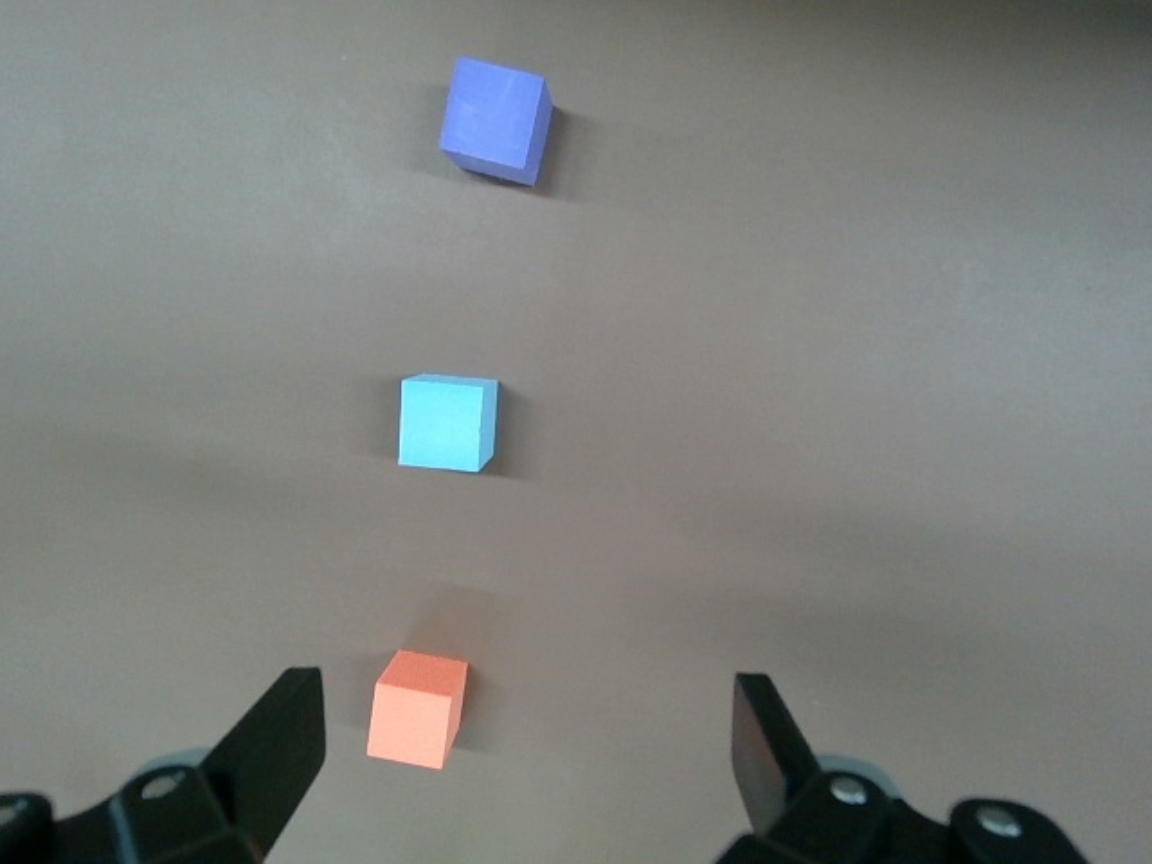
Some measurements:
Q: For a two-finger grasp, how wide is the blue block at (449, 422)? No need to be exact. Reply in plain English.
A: 7 cm wide.
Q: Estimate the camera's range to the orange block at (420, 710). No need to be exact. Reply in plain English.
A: Maybe 53 cm.
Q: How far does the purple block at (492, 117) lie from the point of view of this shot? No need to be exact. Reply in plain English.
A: The purple block at (492, 117) sits about 46 cm away.
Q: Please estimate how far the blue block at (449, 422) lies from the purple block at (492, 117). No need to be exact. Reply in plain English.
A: ~20 cm
